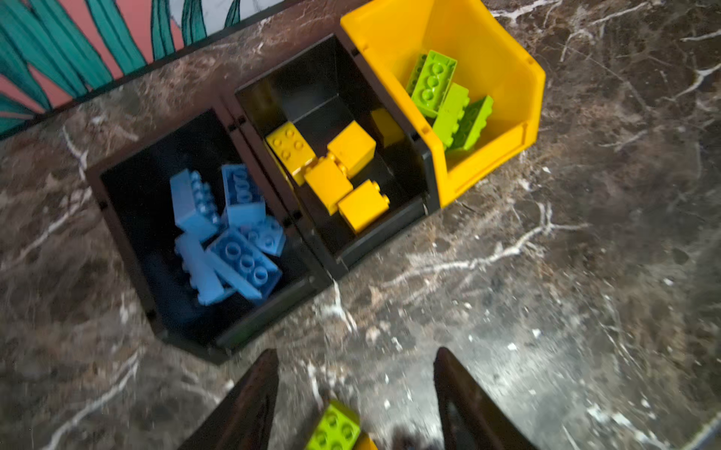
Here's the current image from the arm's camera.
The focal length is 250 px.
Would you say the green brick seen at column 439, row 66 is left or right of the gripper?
right
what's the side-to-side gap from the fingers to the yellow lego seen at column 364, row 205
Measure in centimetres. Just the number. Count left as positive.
-1.4
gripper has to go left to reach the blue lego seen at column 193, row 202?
Yes.
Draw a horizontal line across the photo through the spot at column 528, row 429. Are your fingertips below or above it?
Above.
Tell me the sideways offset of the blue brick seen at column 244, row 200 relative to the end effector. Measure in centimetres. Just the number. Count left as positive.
+9.4
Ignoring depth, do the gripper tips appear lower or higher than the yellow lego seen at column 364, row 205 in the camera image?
Lower.
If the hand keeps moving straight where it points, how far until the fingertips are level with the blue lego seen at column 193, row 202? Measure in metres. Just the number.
0.144
